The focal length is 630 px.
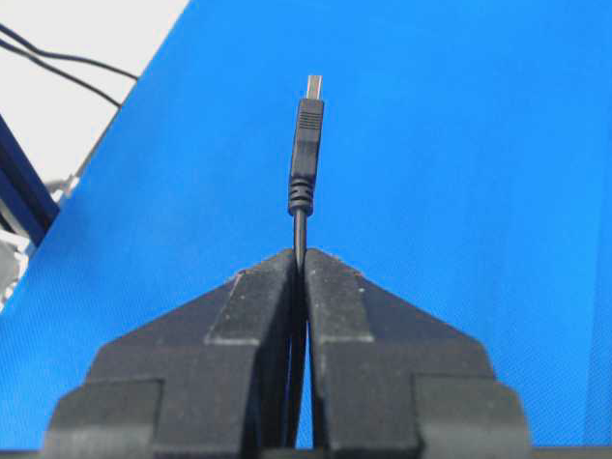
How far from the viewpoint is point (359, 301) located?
4.06 inches

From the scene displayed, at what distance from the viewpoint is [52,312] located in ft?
0.825

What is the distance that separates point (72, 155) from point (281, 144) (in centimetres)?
10.1

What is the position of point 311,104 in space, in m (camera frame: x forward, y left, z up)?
(0.172, -0.002, 0.034)

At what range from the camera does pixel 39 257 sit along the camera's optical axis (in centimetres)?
26.3

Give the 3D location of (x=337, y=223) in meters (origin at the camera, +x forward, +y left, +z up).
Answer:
(0.275, -0.014, 0.003)

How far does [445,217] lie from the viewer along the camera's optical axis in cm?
27.7

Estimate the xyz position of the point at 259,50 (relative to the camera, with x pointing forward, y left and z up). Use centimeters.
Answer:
(31.7, 2.3, 9.0)

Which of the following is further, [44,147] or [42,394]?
[44,147]

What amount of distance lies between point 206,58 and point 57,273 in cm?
12.8

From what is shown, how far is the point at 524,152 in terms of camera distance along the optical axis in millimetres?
293

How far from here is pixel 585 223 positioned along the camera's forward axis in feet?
0.902

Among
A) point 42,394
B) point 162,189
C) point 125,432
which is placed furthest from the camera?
point 162,189

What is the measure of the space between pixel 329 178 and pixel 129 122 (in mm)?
97

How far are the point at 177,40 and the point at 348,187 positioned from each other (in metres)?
0.119

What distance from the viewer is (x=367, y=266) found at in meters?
0.265

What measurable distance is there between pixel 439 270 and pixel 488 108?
90mm

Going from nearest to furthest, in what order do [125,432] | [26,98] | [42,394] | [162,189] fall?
[125,432] → [42,394] → [162,189] → [26,98]

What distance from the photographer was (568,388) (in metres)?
0.239

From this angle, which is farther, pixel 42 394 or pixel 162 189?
pixel 162 189

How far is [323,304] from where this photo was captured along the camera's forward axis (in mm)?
100

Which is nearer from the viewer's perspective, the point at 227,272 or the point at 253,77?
the point at 227,272

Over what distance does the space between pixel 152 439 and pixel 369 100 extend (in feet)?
0.848
